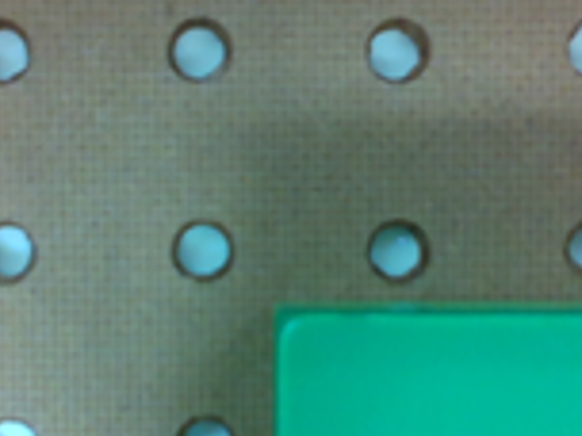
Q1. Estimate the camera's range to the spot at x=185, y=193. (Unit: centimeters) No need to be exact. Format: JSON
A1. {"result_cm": 15}

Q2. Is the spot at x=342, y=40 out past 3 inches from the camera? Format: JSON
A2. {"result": true}

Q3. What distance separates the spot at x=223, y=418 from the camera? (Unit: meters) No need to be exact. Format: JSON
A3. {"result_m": 0.15}

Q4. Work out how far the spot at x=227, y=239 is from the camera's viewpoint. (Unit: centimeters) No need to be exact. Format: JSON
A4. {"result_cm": 15}

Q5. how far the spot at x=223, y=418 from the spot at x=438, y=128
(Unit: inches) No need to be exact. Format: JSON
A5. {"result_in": 2}

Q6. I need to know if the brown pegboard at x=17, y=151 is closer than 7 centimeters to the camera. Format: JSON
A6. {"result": false}

